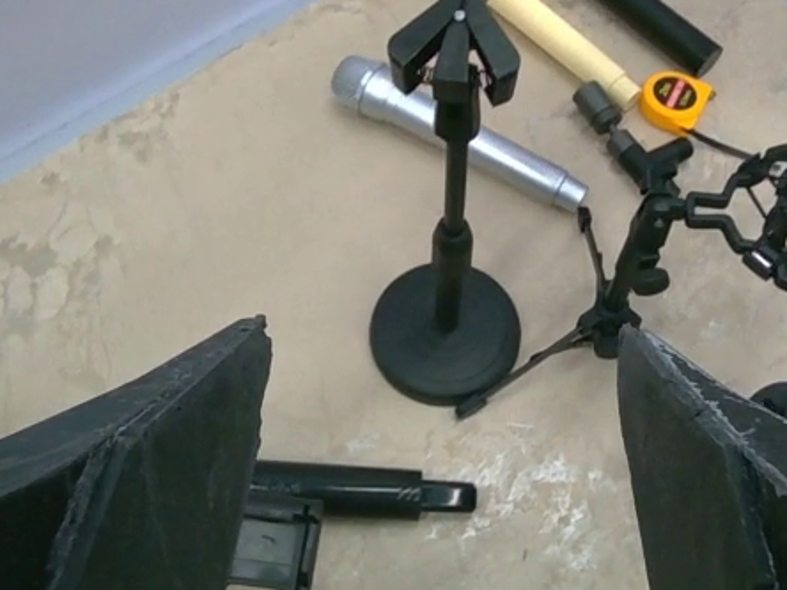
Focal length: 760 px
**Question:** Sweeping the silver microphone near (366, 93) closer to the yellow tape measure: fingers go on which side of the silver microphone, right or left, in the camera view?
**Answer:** left

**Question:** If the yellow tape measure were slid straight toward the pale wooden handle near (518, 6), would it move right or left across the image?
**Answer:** left

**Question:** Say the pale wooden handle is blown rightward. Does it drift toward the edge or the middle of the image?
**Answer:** the edge

